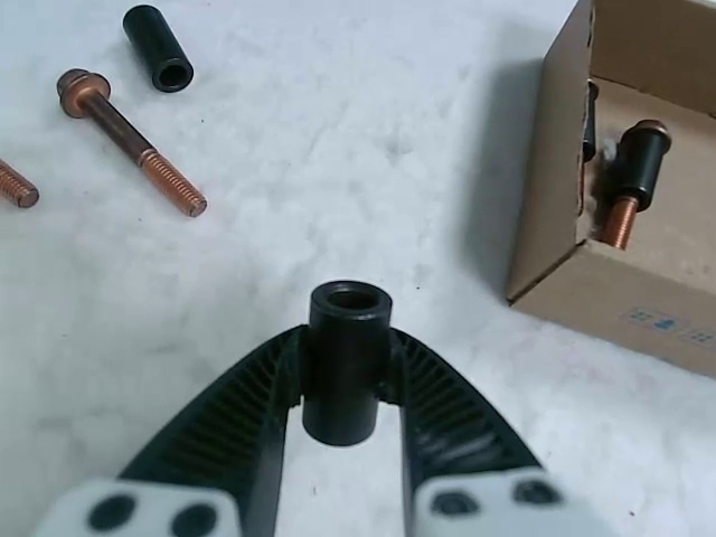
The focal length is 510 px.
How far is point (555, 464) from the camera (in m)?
0.168
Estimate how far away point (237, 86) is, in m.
0.229
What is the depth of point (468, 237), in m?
0.206
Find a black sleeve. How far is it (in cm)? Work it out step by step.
Position in the image: (349, 386)
Edges: (343, 280), (353, 445)
Apparent span = √((353 − 343)² + (445 − 280)²) = 165 px
Actual span ≈ 4.1 cm
Distance = focal length × actual span ÷ apparent span = 510 × 4.1 ÷ 165 = 12.7 cm
